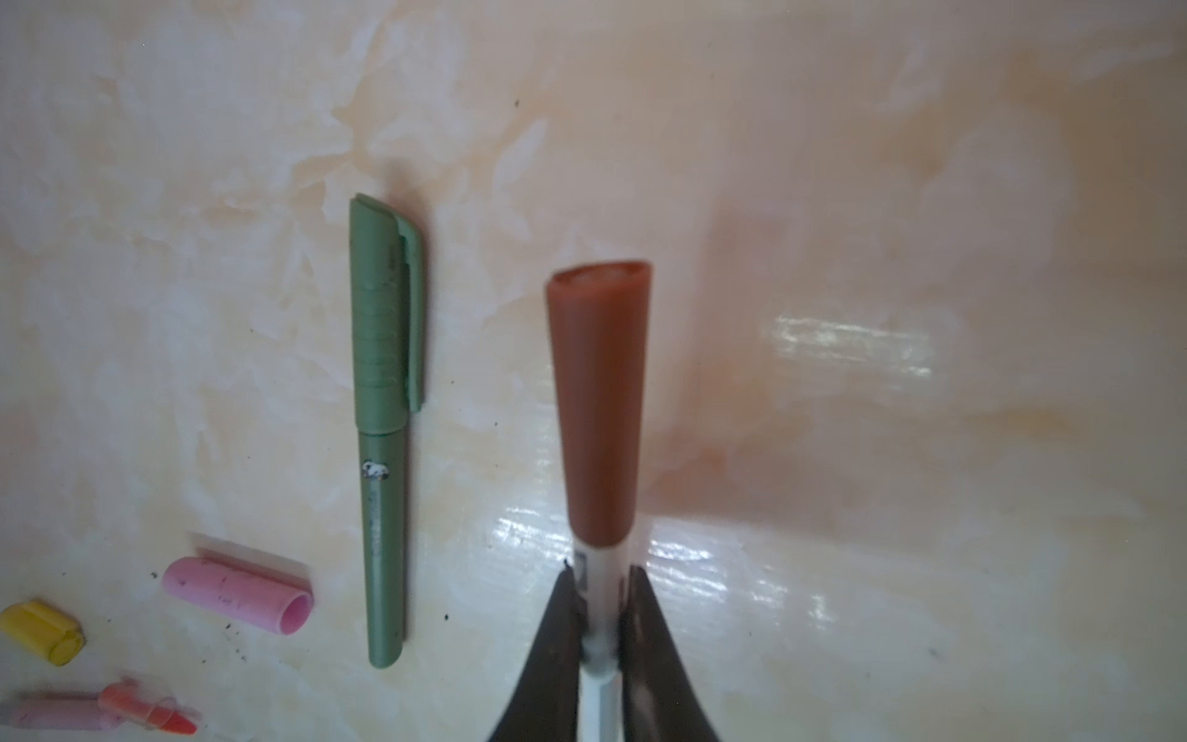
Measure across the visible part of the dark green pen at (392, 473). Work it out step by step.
Actual size ≈ 13.4 cm
Endpoints: (384, 204), (399, 654)
Size in the image = √((399 − 384)² + (654 − 204)²) = 450 px
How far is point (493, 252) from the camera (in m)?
0.11
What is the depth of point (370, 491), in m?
0.12
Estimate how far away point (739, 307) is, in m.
0.10
